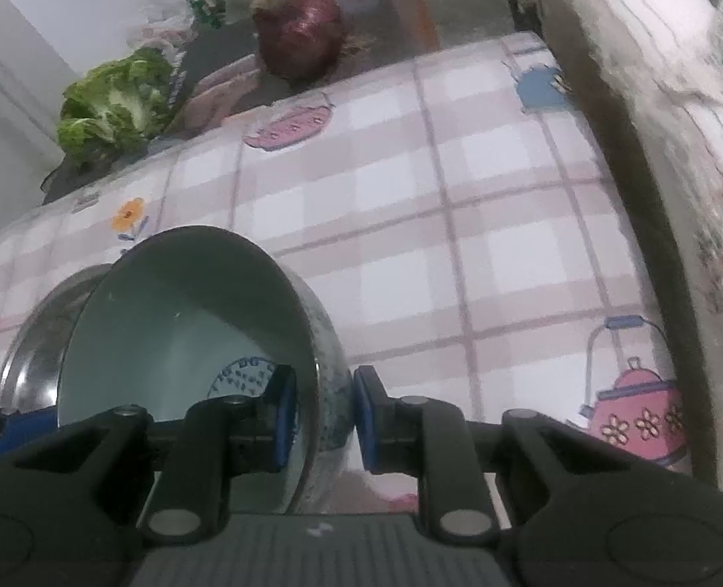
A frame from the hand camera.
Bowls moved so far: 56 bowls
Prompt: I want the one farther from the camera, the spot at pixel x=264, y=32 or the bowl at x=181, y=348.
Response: The spot at pixel x=264, y=32.

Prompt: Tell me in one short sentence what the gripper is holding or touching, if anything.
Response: The gripper's fingers are on either side of the rim of a pale green bowl.

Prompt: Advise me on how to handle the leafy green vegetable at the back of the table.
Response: Lift it gently with a light grip so the leaves don't get crushed or torn.

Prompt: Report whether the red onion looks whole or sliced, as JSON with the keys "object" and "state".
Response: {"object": "red onion", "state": "whole"}

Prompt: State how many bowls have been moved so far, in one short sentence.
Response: So far, 56 bowls have been moved.

